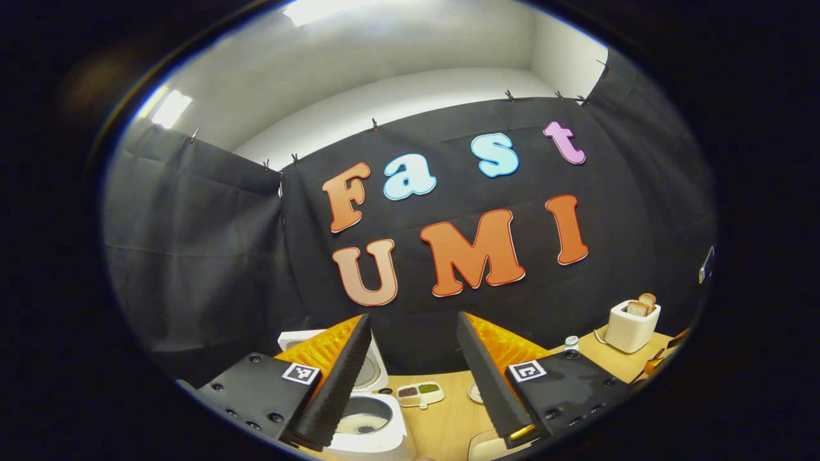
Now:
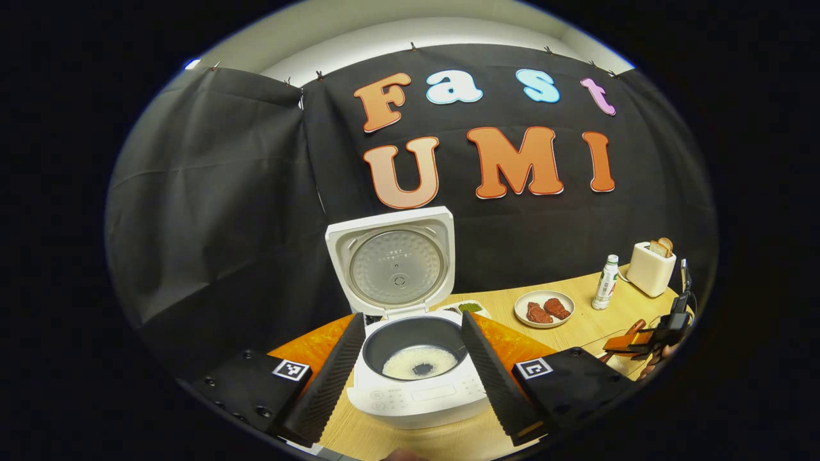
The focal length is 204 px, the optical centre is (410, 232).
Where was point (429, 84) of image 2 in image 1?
[386, 176]
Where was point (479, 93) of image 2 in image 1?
[433, 182]
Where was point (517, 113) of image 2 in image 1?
[472, 198]
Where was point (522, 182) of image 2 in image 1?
[478, 275]
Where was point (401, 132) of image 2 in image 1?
[362, 233]
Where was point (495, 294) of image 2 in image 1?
[457, 375]
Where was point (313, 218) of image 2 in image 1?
[293, 307]
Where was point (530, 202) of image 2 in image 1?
[490, 292]
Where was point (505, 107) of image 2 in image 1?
[458, 194]
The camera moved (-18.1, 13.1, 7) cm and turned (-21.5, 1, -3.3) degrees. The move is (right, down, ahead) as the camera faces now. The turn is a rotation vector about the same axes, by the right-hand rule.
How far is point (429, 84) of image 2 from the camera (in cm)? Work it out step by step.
Match in image 1: (386, 176)
Lens distortion: too large to triangulate
Depth by eye ≈ 65.2 cm
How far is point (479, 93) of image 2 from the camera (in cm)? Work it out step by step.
Match in image 1: (433, 182)
Lens distortion: too large to triangulate
Depth by eye ≈ 60.5 cm
